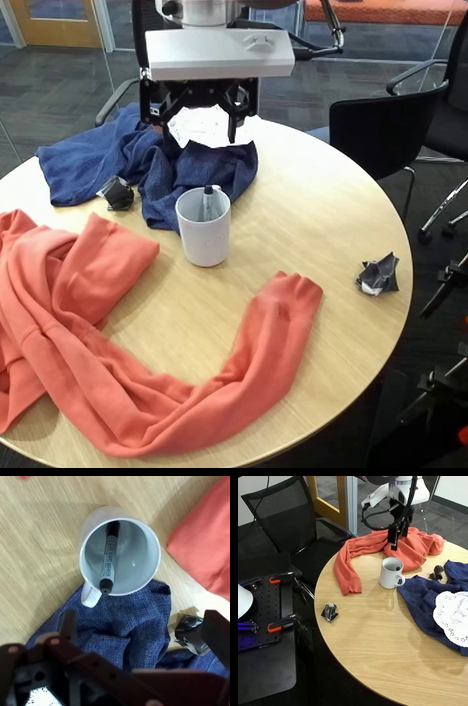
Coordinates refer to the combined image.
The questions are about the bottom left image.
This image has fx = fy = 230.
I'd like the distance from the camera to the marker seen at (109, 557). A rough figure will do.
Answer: approximately 0.28 meters
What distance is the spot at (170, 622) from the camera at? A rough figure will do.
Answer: approximately 0.44 meters
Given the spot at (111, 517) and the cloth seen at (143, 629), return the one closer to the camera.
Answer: the spot at (111, 517)
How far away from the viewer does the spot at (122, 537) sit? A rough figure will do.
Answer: approximately 0.36 meters
